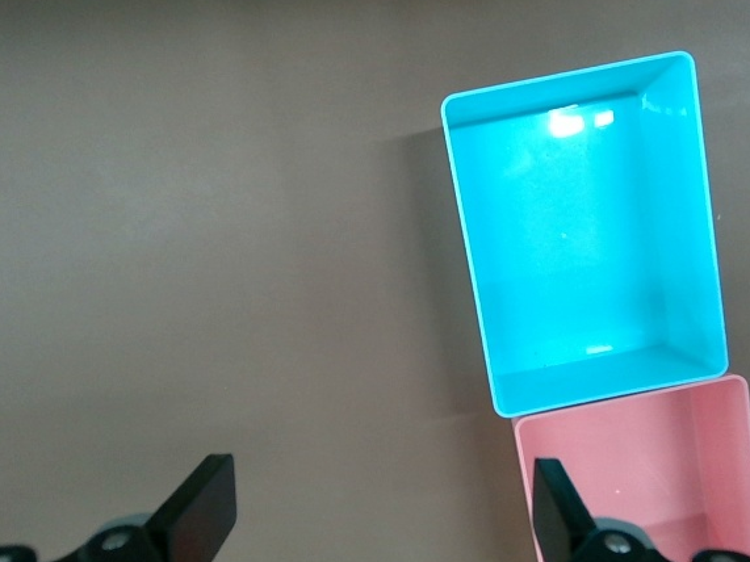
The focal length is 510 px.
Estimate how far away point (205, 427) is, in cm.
61.6
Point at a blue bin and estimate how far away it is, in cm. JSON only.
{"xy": [578, 167], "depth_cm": 58.1}
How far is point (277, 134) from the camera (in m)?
0.57
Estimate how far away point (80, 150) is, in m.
0.58
